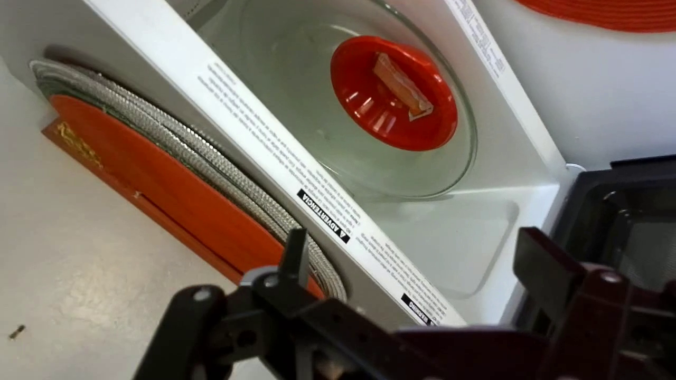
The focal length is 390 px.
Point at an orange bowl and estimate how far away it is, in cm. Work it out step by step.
Pixel: (364, 106)
Opposite edges: (330, 74), (458, 114)
Size in pixels = √((458 - 330)² + (114 - 74)²) = 134 px
Physical size ≈ 14.6 cm
Depth = focal length × physical size / size in pixels = 390 × 14.6 / 134 = 42.5 cm
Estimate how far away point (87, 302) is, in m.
0.621
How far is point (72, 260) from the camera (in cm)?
60.9
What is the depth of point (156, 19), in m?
0.221
